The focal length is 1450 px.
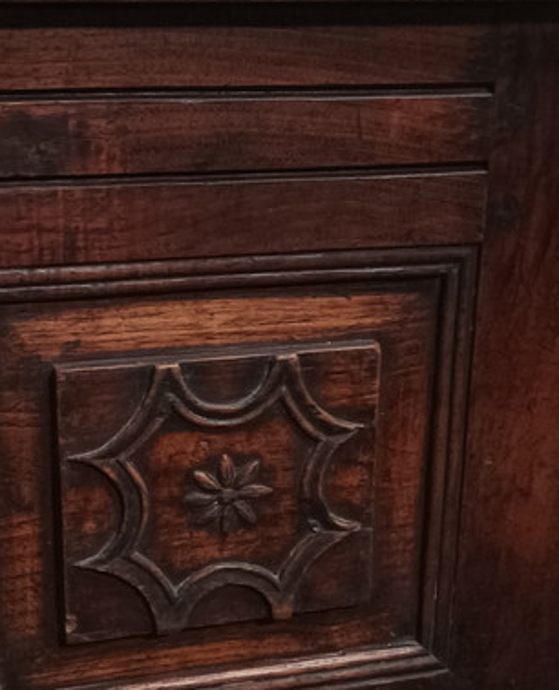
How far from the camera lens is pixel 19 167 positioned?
80 centimetres

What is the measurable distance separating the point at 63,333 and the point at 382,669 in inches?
12.7

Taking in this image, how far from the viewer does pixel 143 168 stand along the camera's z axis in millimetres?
816

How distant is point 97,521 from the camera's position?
0.88 meters

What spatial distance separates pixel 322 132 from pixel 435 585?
31 cm

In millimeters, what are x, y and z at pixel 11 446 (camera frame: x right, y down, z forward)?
(-158, 60, 853)

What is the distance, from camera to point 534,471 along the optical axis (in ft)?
3.09

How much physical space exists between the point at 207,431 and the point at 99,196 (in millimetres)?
160

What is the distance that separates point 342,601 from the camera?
0.94 metres

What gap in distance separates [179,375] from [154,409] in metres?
0.03

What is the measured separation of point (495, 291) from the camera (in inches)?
35.2

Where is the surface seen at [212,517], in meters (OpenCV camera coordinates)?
(-0.04, 0.11, 0.90)

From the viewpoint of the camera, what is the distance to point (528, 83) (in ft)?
2.81

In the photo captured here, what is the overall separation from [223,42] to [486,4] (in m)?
0.15

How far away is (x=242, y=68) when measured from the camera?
81cm

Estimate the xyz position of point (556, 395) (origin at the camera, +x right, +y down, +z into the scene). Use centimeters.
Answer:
(18, 3, 93)

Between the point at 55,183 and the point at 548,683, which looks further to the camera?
the point at 548,683

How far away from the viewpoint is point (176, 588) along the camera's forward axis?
0.91 metres

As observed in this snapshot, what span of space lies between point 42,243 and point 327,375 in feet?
0.63
